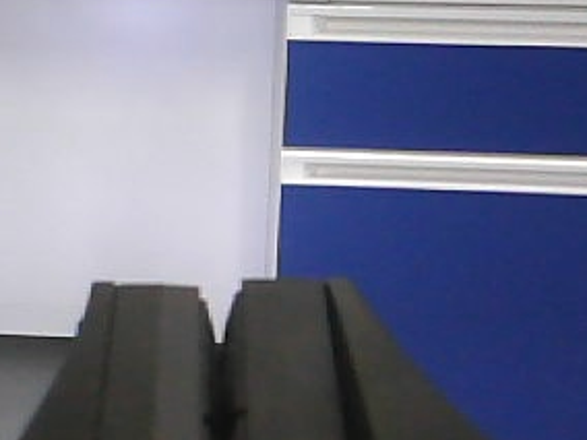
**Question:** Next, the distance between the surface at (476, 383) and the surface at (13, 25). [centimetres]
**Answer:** 68.1 cm

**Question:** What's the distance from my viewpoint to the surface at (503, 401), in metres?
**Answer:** 1.100 m

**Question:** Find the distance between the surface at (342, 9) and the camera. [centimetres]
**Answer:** 87.4 cm

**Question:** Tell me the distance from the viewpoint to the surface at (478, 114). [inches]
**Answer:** 36.7 in

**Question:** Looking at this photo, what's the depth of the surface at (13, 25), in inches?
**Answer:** 48.6 in

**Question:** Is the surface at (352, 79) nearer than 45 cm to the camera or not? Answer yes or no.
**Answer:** no

